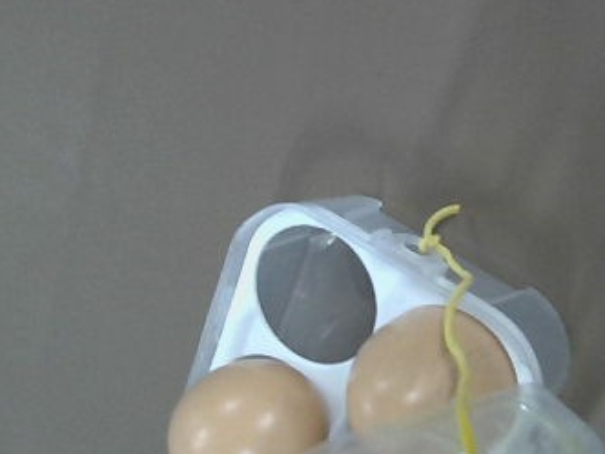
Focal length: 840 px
the surface at <385, 4> camera depth ... 9.9 inches
the surface at <170, 66> observed depth ... 11.9 inches
the surface at <582, 192> depth estimate ... 9.0 inches
the surface at <265, 161> behind the surface at <596, 141> (depth) ... 2.5 inches
the surface at <409, 106> z-depth ... 9.9 inches
